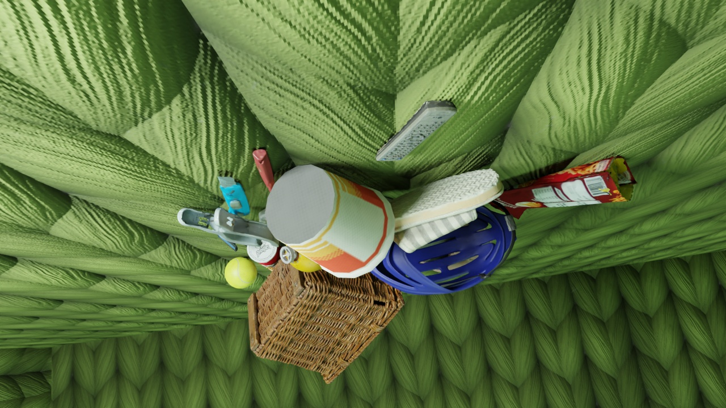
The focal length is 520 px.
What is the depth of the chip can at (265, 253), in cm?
99.5
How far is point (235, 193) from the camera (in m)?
0.657
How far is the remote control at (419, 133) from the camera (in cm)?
53.4
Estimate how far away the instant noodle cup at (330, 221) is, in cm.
62.9
